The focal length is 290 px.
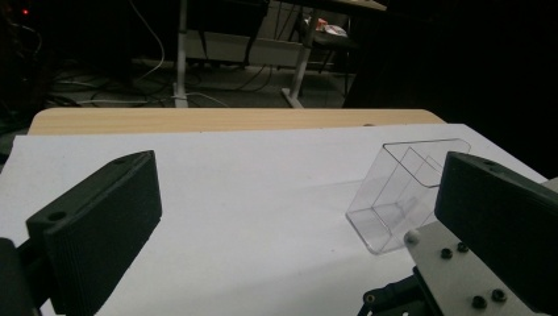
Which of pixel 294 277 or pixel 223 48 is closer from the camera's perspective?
pixel 294 277

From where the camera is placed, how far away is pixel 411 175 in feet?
0.811

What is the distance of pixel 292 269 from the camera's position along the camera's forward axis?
0.872ft

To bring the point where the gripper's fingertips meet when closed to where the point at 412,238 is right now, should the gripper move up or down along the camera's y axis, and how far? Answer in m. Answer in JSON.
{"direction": "down", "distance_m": 0.030}

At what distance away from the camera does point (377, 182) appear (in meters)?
0.285

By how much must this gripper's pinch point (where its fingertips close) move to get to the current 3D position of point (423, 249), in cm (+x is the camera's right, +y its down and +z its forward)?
(5.5, 3.4, 1.4)

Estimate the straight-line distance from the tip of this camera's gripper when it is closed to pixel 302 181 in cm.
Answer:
25.6

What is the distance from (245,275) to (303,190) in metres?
0.136

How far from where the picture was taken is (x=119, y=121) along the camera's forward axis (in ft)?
1.337

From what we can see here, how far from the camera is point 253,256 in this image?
0.879 feet

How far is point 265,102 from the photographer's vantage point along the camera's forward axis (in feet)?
6.229

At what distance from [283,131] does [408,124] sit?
28.4 centimetres

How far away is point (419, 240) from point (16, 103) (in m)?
1.549

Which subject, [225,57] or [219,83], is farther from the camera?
[219,83]

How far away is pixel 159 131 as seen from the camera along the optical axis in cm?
41.3

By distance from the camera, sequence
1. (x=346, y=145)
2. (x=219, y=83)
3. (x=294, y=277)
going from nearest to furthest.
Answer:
(x=294, y=277), (x=346, y=145), (x=219, y=83)

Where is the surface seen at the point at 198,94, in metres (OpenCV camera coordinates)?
(-0.500, -0.396, 1.762)

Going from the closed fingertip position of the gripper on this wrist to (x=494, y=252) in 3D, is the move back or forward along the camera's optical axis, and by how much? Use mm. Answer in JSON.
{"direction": "back", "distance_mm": 39}

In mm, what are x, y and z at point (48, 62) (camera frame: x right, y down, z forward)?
(-1182, -490, 1448)

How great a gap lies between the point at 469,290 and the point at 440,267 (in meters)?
0.012

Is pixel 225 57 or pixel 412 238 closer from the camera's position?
pixel 412 238

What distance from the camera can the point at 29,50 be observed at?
4.599 feet

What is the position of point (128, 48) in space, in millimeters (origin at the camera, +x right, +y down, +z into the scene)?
(-710, -519, 1336)

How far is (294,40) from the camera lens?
6.899ft

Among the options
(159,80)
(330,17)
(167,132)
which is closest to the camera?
(167,132)

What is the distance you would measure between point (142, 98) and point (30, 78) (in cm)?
47.8

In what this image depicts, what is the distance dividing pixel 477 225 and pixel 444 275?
0.053m
